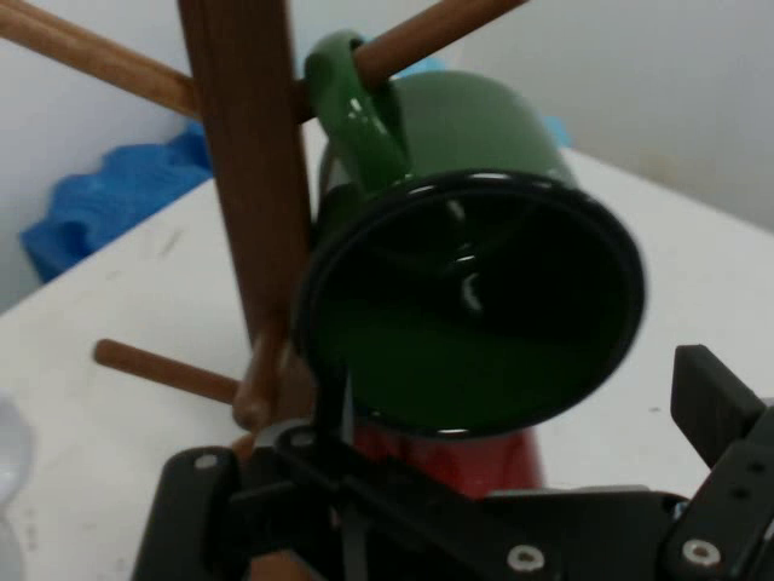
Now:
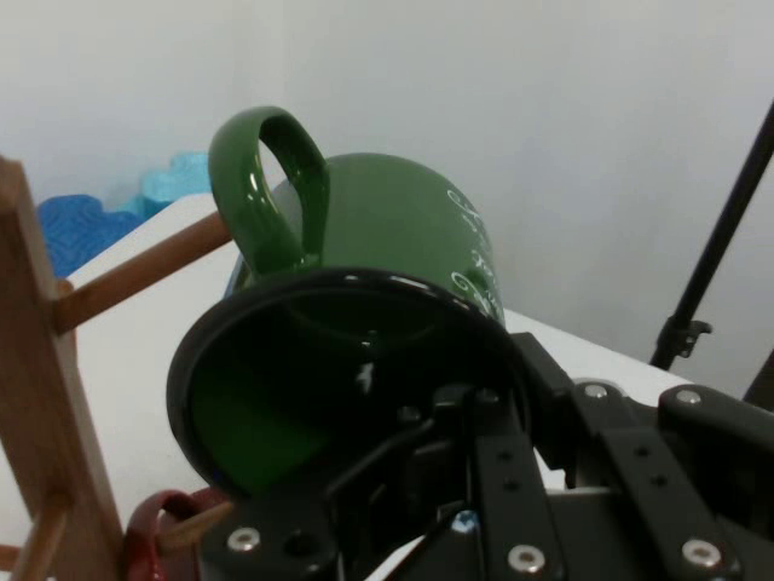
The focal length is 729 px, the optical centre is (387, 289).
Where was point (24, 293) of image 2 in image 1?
[274, 58]
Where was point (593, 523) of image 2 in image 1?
on the gripper
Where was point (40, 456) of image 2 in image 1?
[267, 270]
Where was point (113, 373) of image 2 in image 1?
hidden
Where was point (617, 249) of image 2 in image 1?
out of view
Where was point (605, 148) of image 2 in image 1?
out of view
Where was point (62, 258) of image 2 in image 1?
hidden
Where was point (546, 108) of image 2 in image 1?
out of view
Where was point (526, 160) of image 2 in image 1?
[747, 60]
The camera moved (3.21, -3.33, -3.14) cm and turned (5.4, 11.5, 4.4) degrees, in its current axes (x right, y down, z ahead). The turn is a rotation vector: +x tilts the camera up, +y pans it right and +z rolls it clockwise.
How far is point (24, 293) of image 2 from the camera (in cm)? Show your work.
Same point in image 1: (274, 58)
Lens distortion: small
Without the rotation = (274, 58) rotated by (-5.4, -11.5, -4.4) degrees = (106, 137)
Parallax in y = 137 − 293 = -156 px
Pixels from centre = 137 − 289 = -152 px
Depth = (focal length × move down − pixels from centre × move ahead) ÷ parallax = (729 × (-3.33) − (-152) × (-3.14)) ÷ (-156) = (-2427.57 − 477.28) ÷ (-156) = -2904.85 ÷ (-156) = 18.6 cm
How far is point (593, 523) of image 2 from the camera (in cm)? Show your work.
Same point in image 1: it moves with the camera, so can't triangulate
Depth ≈ 11.0 cm
